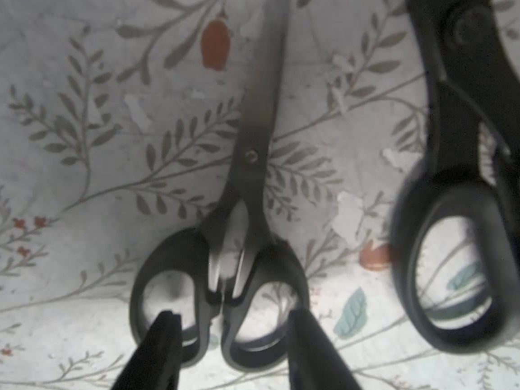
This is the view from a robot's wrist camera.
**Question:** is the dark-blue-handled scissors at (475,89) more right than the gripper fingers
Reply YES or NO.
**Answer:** YES

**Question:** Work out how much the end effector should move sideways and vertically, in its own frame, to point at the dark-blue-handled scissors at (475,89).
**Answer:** 5.7 cm right / 6.8 cm up

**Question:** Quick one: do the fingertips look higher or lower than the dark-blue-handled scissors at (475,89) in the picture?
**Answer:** lower

